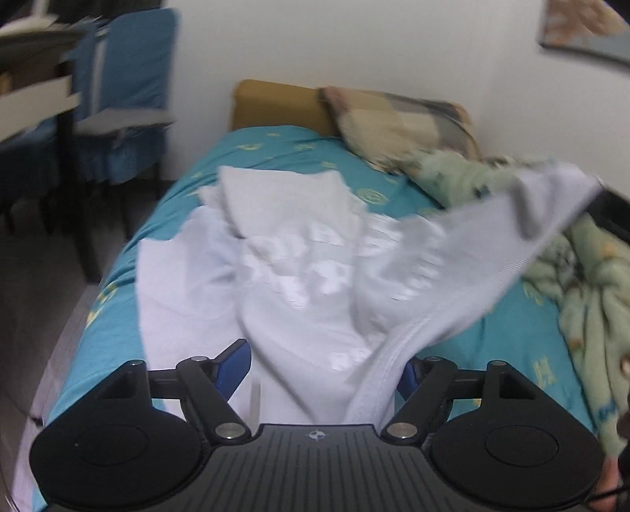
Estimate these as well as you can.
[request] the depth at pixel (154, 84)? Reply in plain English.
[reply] From the viewpoint of this photo, pixel (154, 84) is 0.901 m away.
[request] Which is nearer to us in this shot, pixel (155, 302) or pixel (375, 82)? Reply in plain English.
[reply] Between pixel (155, 302) and pixel (375, 82), the one closer to the camera is pixel (155, 302).
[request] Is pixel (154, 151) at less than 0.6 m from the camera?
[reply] no
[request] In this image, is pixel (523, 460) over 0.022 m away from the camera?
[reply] yes
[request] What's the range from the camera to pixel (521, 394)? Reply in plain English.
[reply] Looking through the camera, pixel (521, 394) is about 0.073 m away.
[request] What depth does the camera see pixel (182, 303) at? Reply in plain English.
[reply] The distance between the lens and pixel (182, 303) is 0.293 m.
